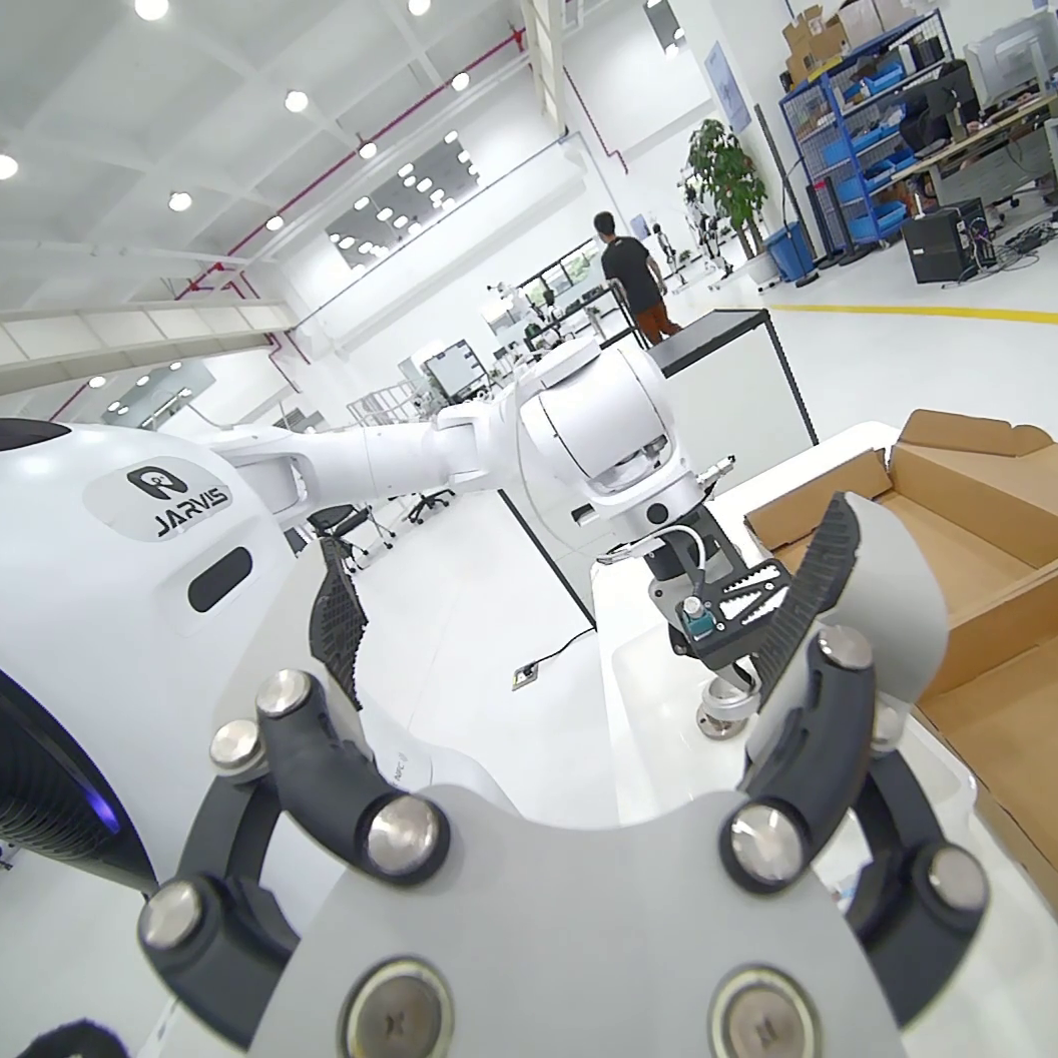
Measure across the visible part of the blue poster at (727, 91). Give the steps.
Real span: about 66.8 cm
Edge pixels: (710, 50), (744, 129)
Span in pixels = sqrt((744 - 710)^2 + (129 - 50)^2) = 86 px
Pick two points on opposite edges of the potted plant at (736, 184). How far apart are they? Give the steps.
Real span: about 43.7 cm
Edge pixels: (712, 200), (756, 172)
Span in pixels = sqrt((756 - 712)^2 + (200 - 172)^2) = 52 px
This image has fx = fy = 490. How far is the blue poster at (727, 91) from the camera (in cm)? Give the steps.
Distance = focal length * real span / span in pixels = 490 * 66.8 / 86 = 380.6 cm
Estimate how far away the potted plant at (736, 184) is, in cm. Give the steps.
Distance = focal length * real span / span in pixels = 490 * 43.7 / 52 = 411.8 cm
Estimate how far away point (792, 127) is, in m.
3.816
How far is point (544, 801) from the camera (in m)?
1.395
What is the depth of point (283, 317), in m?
6.210
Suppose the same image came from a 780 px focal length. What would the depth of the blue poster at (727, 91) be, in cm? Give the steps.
Distance = focal length * real span / span in pixels = 780 * 66.8 / 86 = 605.9 cm
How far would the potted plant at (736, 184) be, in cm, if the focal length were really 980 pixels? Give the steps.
Distance = focal length * real span / span in pixels = 980 * 43.7 / 52 = 823.6 cm
